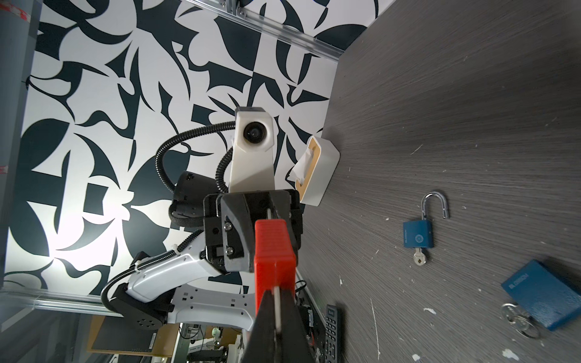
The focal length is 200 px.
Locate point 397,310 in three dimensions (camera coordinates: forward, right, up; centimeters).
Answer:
(29.9, 17.6, -17.4)

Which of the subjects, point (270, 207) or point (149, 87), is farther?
point (149, 87)

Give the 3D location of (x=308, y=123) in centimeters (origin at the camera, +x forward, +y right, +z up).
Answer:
(80.0, 12.0, 22.3)

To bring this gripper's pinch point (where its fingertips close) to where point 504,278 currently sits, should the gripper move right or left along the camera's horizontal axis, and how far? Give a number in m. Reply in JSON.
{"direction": "right", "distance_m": 0.220}

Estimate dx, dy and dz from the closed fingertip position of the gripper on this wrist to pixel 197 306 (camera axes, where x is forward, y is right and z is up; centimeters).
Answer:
(34.2, -17.0, -19.6)

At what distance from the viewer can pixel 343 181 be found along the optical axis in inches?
20.61

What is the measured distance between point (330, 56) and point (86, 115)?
2.819ft

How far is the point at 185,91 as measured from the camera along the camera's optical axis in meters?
0.71

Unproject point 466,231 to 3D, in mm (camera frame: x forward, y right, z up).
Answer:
(235, 218, -51)

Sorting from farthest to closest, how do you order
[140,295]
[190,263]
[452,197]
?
1. [140,295]
2. [190,263]
3. [452,197]

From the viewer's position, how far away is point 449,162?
0.27 m

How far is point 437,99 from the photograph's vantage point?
308mm

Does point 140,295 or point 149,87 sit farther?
point 149,87

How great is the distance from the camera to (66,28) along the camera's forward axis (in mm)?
629

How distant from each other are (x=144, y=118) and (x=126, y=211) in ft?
1.01

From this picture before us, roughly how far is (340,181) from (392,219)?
0.21 metres

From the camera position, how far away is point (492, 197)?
218 millimetres

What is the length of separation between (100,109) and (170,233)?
1.464 feet

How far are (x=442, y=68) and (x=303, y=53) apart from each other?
57.1 centimetres

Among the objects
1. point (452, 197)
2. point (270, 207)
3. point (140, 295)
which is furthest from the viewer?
point (140, 295)

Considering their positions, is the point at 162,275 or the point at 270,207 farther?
the point at 162,275

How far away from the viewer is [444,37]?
1.046 ft

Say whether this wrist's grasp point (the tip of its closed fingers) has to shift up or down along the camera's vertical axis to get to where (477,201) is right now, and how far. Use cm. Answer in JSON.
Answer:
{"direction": "up", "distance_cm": 3.2}

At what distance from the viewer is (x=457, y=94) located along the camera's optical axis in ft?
0.91

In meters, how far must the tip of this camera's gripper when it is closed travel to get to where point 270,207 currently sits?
0.11

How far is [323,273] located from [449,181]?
35.3 cm

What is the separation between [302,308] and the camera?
1.726ft
